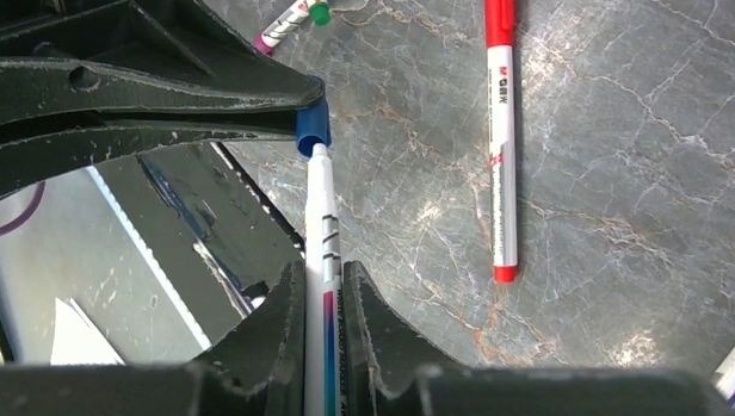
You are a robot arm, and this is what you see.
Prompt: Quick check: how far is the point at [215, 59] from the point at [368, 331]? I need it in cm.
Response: Roughly 14.2 centimeters

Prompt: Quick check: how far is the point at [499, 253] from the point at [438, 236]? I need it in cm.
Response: Roughly 3.5 centimeters

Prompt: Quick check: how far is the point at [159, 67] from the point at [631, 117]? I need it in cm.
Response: Roughly 17.7 centimeters

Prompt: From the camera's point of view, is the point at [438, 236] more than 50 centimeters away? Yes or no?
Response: No

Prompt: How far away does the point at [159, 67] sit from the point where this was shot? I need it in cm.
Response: Roughly 18.2 centimeters

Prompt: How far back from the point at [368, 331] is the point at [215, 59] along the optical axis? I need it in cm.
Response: Roughly 10.2 centimeters

